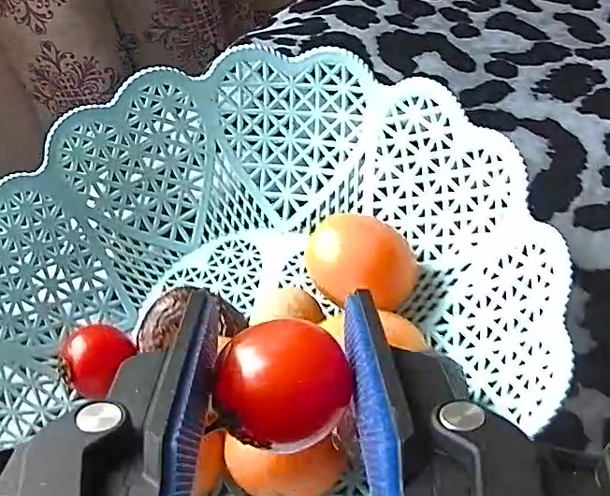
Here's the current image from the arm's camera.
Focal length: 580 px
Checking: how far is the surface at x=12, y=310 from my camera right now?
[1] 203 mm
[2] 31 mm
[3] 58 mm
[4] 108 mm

1

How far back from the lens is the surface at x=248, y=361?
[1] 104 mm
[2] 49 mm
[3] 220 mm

1

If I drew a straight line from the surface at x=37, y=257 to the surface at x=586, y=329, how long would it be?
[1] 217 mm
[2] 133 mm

1

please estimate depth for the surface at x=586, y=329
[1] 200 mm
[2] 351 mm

1

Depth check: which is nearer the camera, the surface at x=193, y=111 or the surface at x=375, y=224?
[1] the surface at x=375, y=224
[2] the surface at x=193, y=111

1

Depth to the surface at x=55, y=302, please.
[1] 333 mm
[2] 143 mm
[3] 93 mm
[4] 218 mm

4

